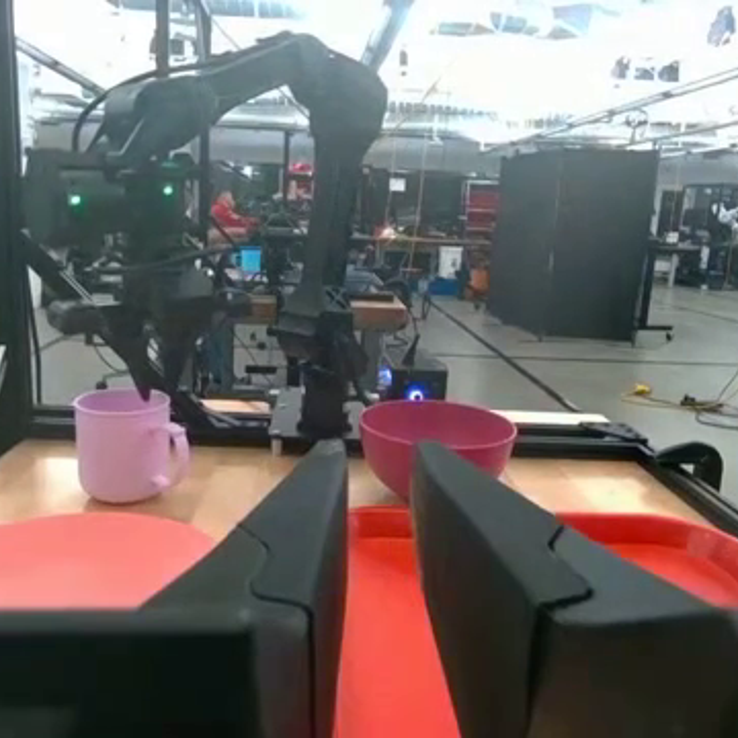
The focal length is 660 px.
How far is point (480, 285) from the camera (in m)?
6.12
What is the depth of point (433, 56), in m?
5.10
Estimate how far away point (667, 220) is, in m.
5.68
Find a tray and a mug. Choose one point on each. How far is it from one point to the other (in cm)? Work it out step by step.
Tray: at (695, 564), depth ~ 53.9 cm
Mug: at (130, 445), depth ~ 61.6 cm
Gap across the image ~ 49.6 cm
Depth gap = 61.6 - 53.9 = 7.7 cm
Distance = sqrt(gap across the image**2 + depth gap**2) = sqrt(49.6**2 + 7.7**2) = 50.2 cm
